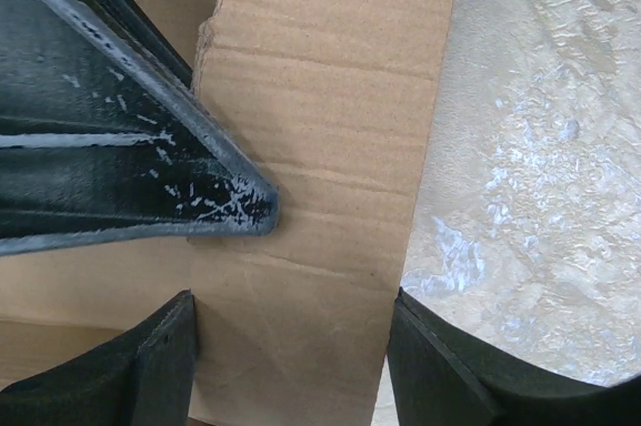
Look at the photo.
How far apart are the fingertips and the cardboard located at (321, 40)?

7.2 cm

